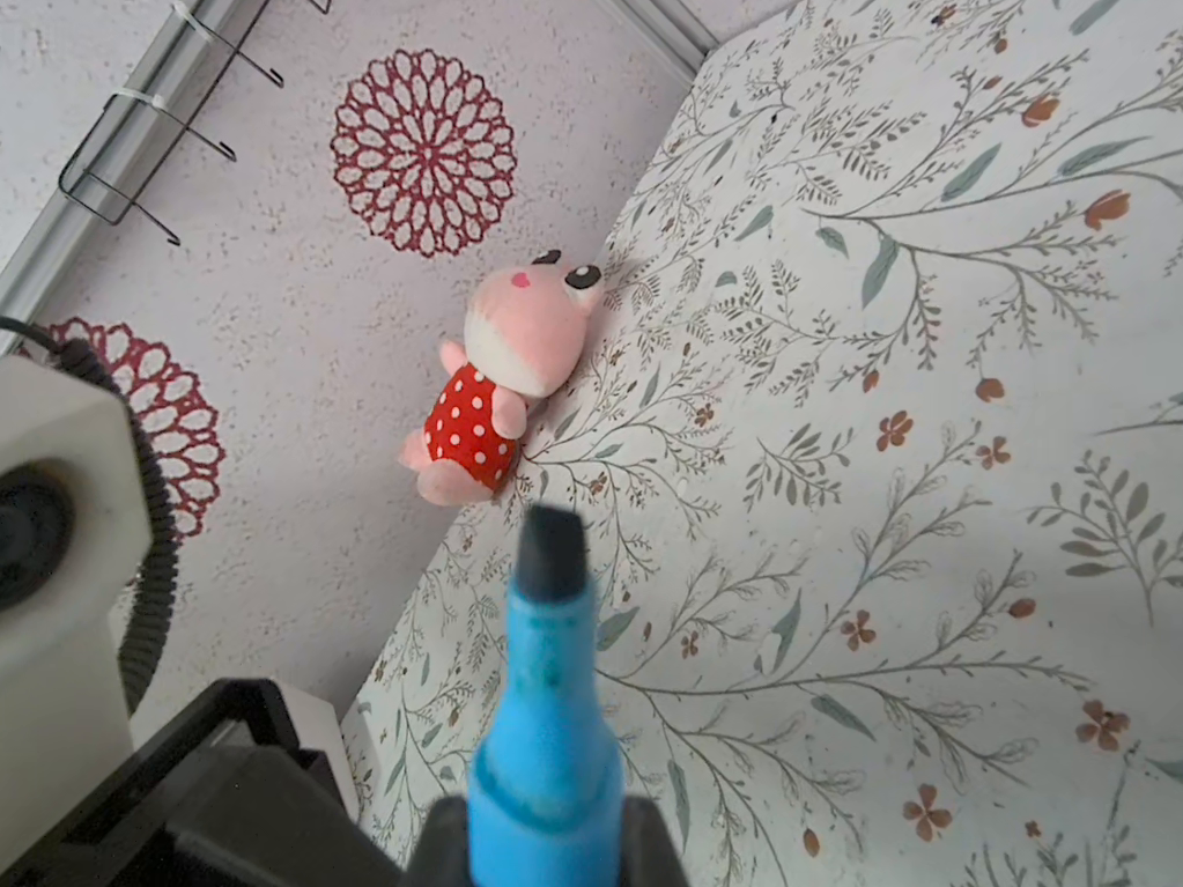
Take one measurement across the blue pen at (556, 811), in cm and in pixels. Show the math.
Actual span: about 1.3 cm
Edges: (469, 806), (620, 816)
Span in pixels = sqrt((620 - 469)^2 + (816 - 806)^2) = 151 px
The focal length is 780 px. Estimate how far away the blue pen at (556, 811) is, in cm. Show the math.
Depth = focal length * actual span / span in pixels = 780 * 1.3 / 151 = 6.7 cm
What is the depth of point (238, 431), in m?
0.662
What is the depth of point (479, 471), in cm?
58.4
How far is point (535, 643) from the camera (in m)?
0.063
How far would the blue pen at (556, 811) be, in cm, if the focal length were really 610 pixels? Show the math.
Depth = focal length * actual span / span in pixels = 610 * 1.3 / 151 = 5.3 cm
